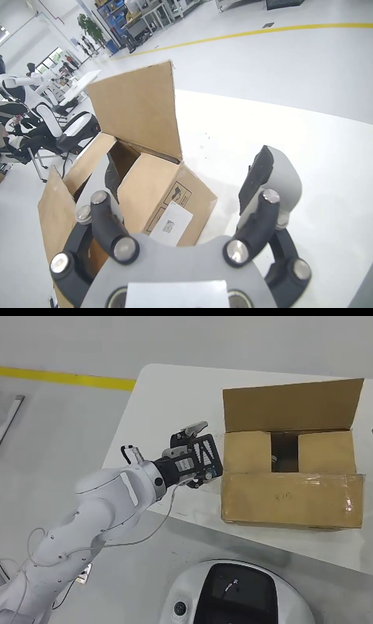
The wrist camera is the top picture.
| the spot at [96, 201] camera depth | 75 mm |
| the box seen at [152, 188] depth estimate | 198 mm |
| distance camera to the spot at [54, 35] | 4409 mm |
| the spot at [287, 216] range from camera | 79 mm |
| the spot at [231, 99] distance from lens | 446 mm |
| depth to the spot at [271, 234] | 67 mm |
| Euclidean distance the box seen at [152, 188] to the spot at [23, 225] | 2828 mm |
